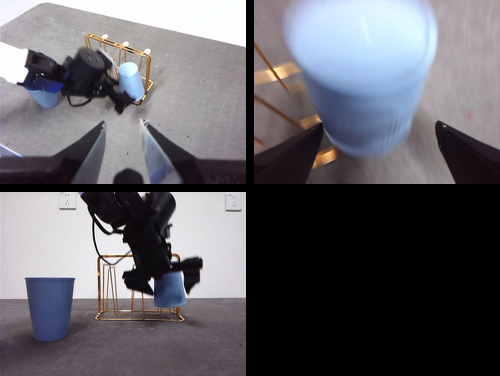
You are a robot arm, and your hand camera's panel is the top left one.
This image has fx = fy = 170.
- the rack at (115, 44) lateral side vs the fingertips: left
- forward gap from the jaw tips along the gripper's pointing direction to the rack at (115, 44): 41.3 centimeters
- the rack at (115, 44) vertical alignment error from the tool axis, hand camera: up 1.8 centimeters
